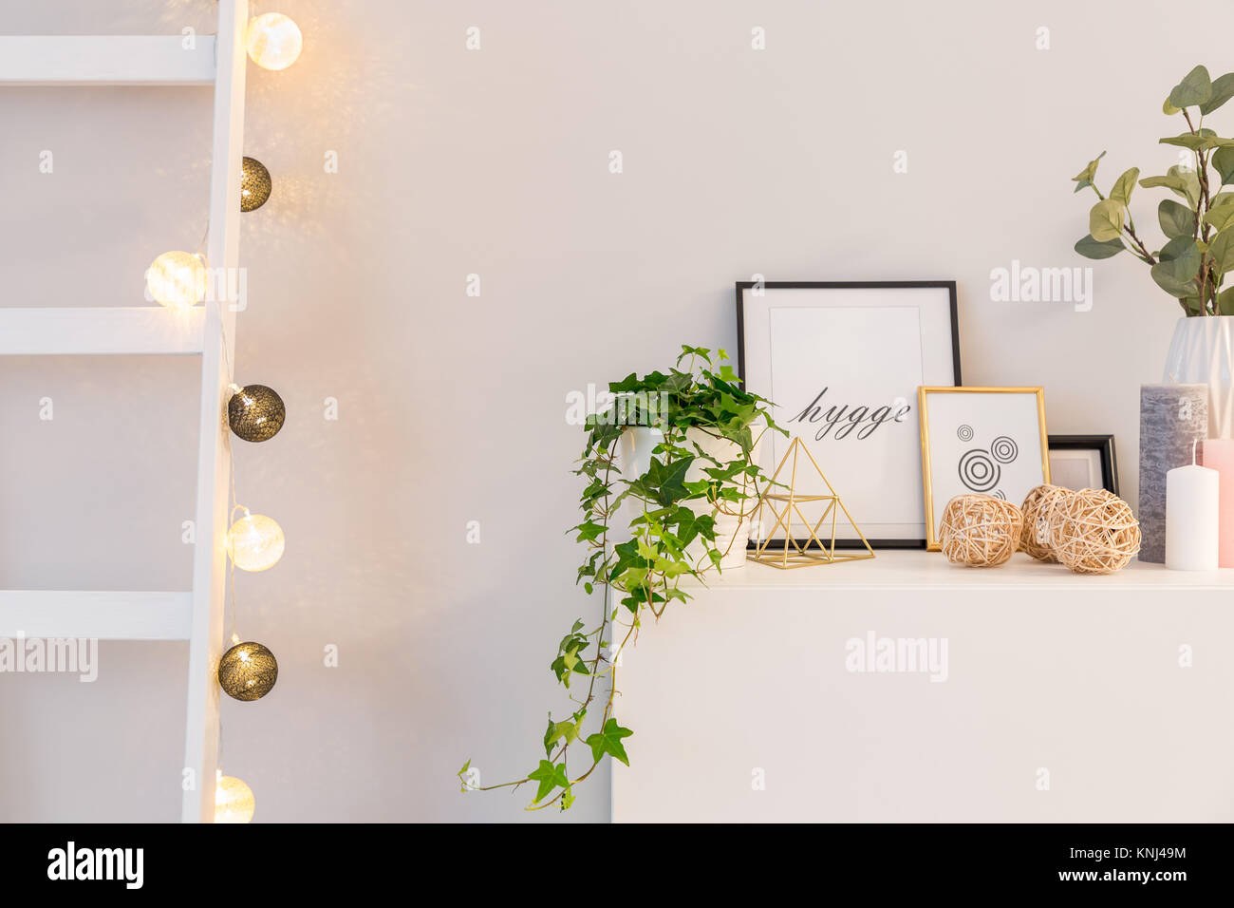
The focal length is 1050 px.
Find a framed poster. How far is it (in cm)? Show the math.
Pixel: (850, 389)
Edges: (828, 283), (885, 547)
Span in pixels = √((885 − 828)² + (547 − 283)²) = 270 px
Actual span ≈ 34.2 cm
Distance from the camera = focal length × actual span / span in pixels = 1050 × 34.2 / 270 = 133.0 cm
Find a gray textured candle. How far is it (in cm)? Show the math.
Pixel: (1165, 451)
Edges: (1144, 559), (1179, 385)
Span in pixels = √((1179 − 1144)² + (559 − 385)²) = 177 px
Actual span ≈ 20.5 cm
Distance from the camera = focal length × actual span / span in pixels = 1050 × 20.5 / 177 = 121.6 cm
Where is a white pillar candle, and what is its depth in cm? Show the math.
Pixel: (1191, 518)
Edges: (1189, 570), (1193, 463)
Span in pixels = √((1193 − 1189)² + (570 − 463)²) = 107 px
Actual span ≈ 11.5 cm
Distance from the camera = focal length × actual span / span in pixels = 1050 × 11.5 / 107 = 112.9 cm
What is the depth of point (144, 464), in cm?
134.0
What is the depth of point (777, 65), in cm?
135.8
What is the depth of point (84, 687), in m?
1.333
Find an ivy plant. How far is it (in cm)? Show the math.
Pixel: (643, 542)
Edges: (535, 809), (717, 349)
Span in pixels = √((717 − 535)² + (809 − 349)²) = 495 px
Actual span ≈ 51.2 cm
Distance from the camera = focal length × actual span / span in pixels = 1050 × 51.2 / 495 = 108.6 cm
